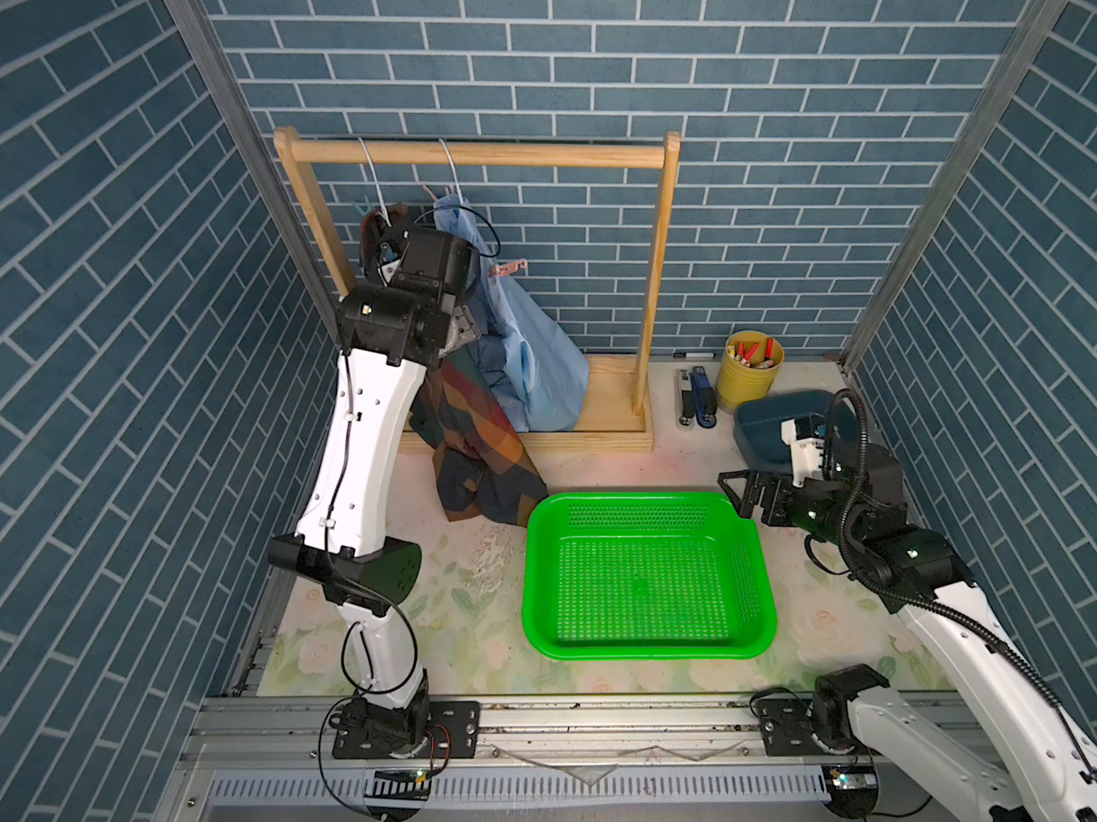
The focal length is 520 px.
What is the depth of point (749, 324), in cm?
119.3
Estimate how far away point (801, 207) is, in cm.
98.3
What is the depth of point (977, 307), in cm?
87.5
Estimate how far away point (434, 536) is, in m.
0.954
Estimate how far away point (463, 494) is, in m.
0.920
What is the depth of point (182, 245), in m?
0.745
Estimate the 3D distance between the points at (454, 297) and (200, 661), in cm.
69.3
